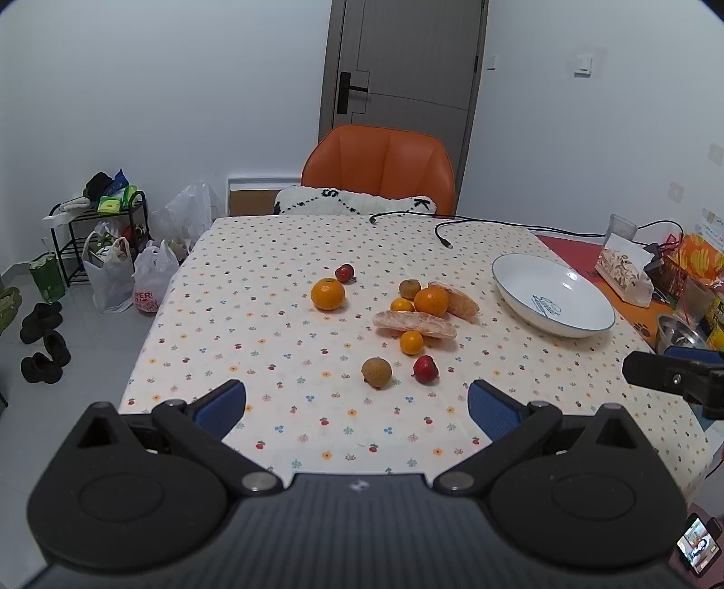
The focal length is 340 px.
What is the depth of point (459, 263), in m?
0.549
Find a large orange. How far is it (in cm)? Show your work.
Location: (328, 293)
Edge pixels: (310, 294), (345, 294)
Size in pixels = 345 − 310 = 35 px
Physical size ≈ 4.0 cm
Depth = focal length × physical size / size in pixels = 340 × 4.0 / 35 = 38.9 cm
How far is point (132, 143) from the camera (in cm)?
141.9
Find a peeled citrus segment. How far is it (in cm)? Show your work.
Location: (431, 325)
Edge pixels: (375, 315), (455, 329)
Size in pixels = √((455 − 375)² + (329 − 315)²) = 81 px
Physical size ≈ 8.9 cm
Depth = focal length × physical size / size in pixels = 340 × 8.9 / 81 = 37.4 cm
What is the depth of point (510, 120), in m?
1.408
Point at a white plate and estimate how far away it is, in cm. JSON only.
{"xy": [544, 291], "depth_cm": 48.8}
